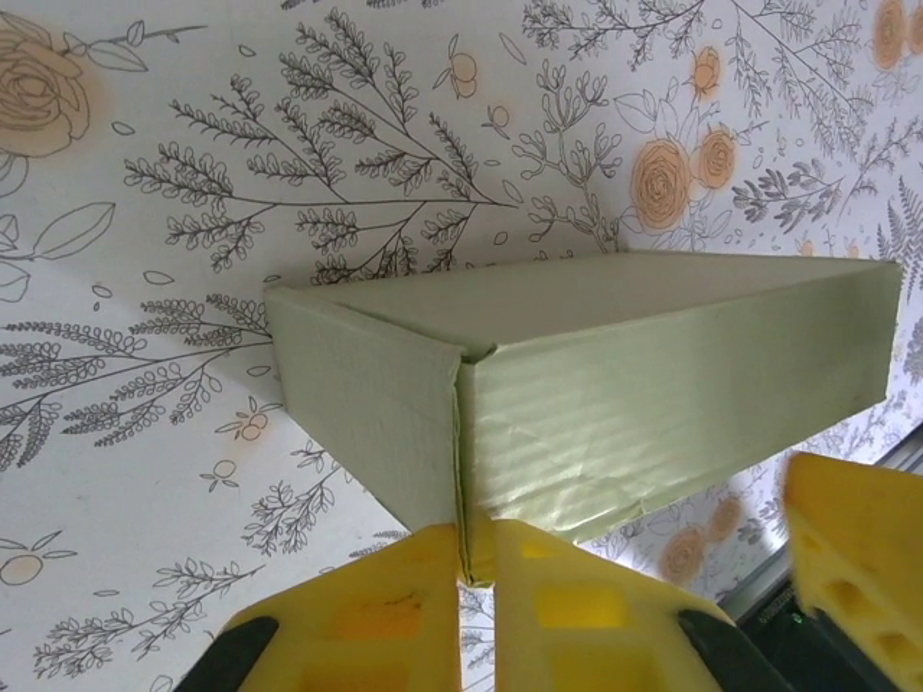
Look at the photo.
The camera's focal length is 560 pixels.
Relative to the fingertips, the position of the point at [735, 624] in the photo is lower.
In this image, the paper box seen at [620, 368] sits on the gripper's right.
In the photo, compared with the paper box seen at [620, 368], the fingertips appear lower.
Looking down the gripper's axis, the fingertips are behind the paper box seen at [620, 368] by 2.3 cm.
